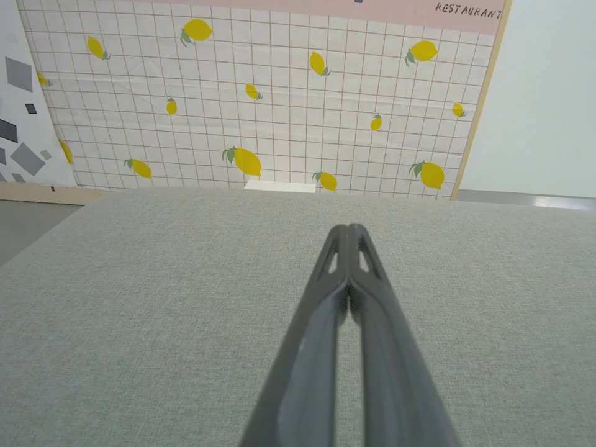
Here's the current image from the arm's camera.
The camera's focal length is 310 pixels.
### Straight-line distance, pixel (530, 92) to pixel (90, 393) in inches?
The vector from pixel (530, 92) to pixel (90, 393) has a length of 50.5 inches.

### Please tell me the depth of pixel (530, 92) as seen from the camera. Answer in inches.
Pixel (530, 92) sits 35.7 inches from the camera.

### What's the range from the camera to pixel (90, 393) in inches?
From where the picture was taken, pixel (90, 393) is about 8.4 inches away.

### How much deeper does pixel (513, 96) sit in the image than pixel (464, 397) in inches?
From the camera, pixel (513, 96) is more distant than pixel (464, 397) by 28.7 inches.

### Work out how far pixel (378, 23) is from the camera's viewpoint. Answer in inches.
The estimated depth of pixel (378, 23) from the camera is 28.9 inches.

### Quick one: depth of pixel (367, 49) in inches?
From the lens, pixel (367, 49) is about 30.2 inches away.

